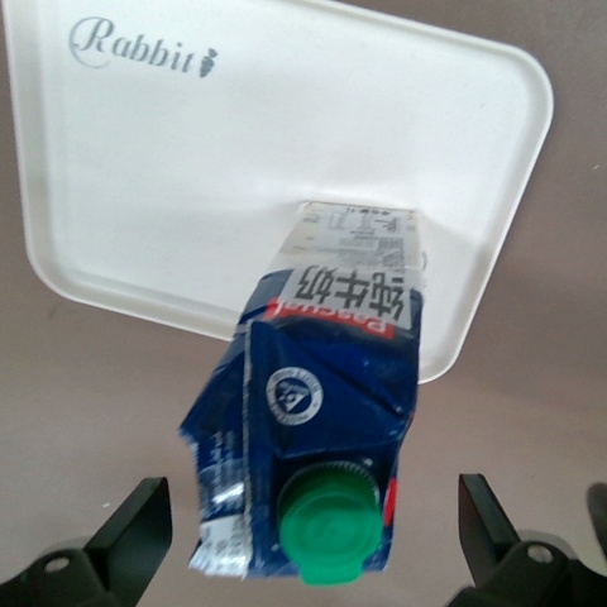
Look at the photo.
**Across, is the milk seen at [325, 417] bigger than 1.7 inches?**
Yes

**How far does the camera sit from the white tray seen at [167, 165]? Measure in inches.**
11.8 inches

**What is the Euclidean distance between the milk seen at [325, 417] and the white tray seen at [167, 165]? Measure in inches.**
8.7 inches

